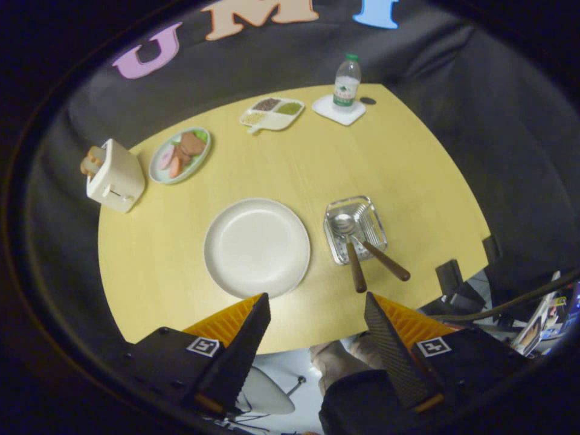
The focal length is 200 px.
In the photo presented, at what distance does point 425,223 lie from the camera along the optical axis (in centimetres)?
34.7

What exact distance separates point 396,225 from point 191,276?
1.463 ft

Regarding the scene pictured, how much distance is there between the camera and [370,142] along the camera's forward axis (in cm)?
43.5

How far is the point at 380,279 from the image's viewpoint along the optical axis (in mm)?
324

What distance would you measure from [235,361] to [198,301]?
35.6cm

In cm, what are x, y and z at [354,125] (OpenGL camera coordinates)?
(16.1, 28.6, -46.0)

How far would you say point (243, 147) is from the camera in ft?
1.519

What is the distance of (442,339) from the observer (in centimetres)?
5.2

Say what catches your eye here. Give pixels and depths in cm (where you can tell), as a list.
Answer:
- water bottle (347, 83)
- white toaster (113, 176)
- divided dish (271, 113): 48.3 cm
- wire cutlery holder (359, 231)
- yellow table (428, 199): 36.4 cm
- bare white plate (257, 247): 37.0 cm

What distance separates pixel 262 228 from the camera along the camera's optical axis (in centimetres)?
38.0

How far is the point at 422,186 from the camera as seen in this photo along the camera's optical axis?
0.377 m

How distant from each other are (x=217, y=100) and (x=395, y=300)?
0.824 metres

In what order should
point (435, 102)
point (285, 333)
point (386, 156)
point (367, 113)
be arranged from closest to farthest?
point (285, 333)
point (386, 156)
point (367, 113)
point (435, 102)

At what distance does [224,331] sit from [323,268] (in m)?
0.282

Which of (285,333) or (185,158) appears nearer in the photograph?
(285,333)

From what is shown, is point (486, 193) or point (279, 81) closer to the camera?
point (486, 193)

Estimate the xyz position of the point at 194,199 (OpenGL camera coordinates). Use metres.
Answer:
(-0.225, 0.049, -0.427)

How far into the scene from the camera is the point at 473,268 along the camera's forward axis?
29.0cm
